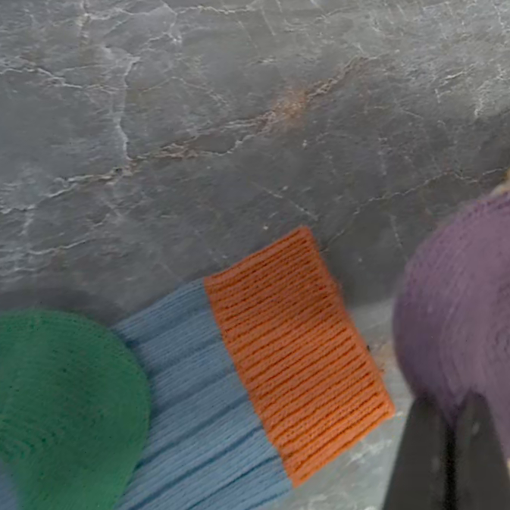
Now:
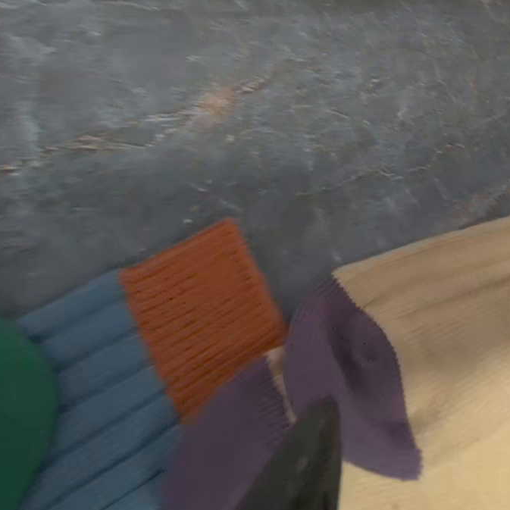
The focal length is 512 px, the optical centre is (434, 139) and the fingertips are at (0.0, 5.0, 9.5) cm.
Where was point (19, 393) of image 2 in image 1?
[118, 396]
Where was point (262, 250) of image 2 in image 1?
[336, 258]
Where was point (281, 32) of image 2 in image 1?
[354, 29]
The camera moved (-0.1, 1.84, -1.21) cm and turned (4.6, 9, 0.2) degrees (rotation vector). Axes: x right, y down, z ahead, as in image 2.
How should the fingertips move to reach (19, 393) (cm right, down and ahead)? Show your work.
In image 1: (118, 396)
Lens distortion: small
Without the rotation = (118, 396) rotated by (-4.6, -9, -0.2) degrees = (-25, 488)
Parallax in y = 488 − 393 = 95 px
Pixels from centre = 488 − 139 = 349 px
Depth = (focal length × move down − pixels from centre × move ahead) ÷ parallax = (512 × 1.84 − 349 × (-1.21)) ÷ 95 = (942.08 − (-422.29)) ÷ 95 = 1364.37 ÷ 95 = 14.4 cm
Right of the camera ≈ -11.7 cm
Down from the camera ≈ 6.7 cm
Offset = (right, down, depth) − fingertips = (-11.7, 6.7, 14.4) − (0.0, 5.0, 9.5) = (-11.7, 1.7, 4.9) cm
Between the fingers? no
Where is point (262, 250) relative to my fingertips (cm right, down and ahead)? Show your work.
In image 1: (336, 258)
Lens distortion: small
Without the rotation = (336, 258) rotated by (-4.6, -9, -0.2) degrees = (246, 309)
Parallax in y = 309 − 250 = 59 px
Pixels from centre = 309 − 139 = 170 px
Depth = (focal length × move down − pixels from centre × move ahead) ÷ parallax = (512 × 1.84 − 170 × (-1.21)) ÷ 59 = (942.08 − (-205.7)) ÷ 59 = 1147.78 ÷ 59 = 19.5 cm
Right of the camera ≈ -6.6 cm
Down from the camera ≈ 4.0 cm
Offset = (right, down, depth) − fingertips = (-6.6, 4.0, 19.5) − (0.0, 5.0, 9.5) = (-6.6, -1.0, 10.0) cm
Between the fingers? no
